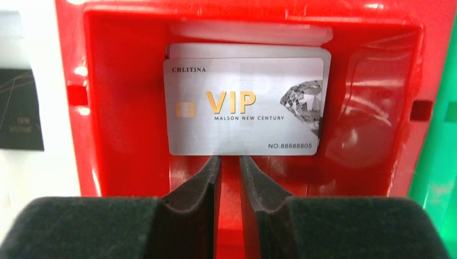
Measure longest side of the silvery grey card at (244,102). Measure in cm.
Answer:
8.4 cm.
How wide does the hand have to open to take the silvery grey card at (244,102) (cm)?
Answer:
5.3 cm.
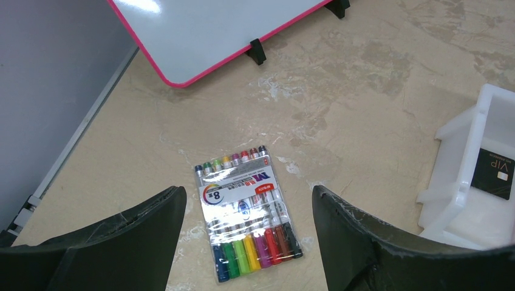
Measure longest side of the marker pack. Measure in cm.
Answer:
14.0 cm.
How wide does the hand have to open to take the marker pack (cm)?
Answer:
9.5 cm.
